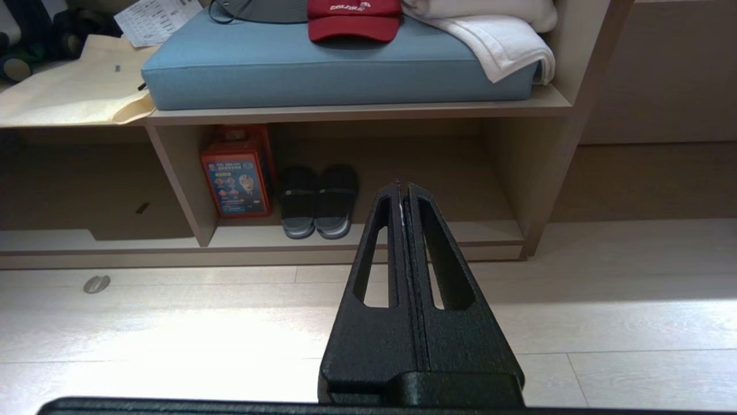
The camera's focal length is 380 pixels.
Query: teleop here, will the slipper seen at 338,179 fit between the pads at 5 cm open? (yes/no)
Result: No
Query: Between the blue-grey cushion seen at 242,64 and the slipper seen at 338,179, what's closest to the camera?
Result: blue-grey cushion
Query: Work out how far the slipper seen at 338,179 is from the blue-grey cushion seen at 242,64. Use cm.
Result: 45.7
